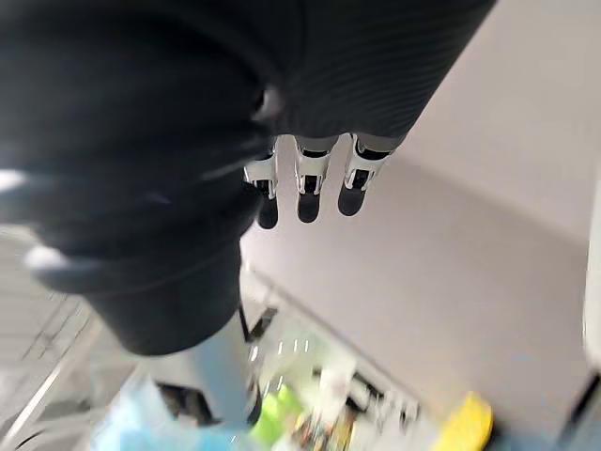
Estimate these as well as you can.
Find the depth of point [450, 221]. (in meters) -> 0.87 meters
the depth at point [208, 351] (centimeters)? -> 10 centimeters
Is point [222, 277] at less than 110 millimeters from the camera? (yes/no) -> yes
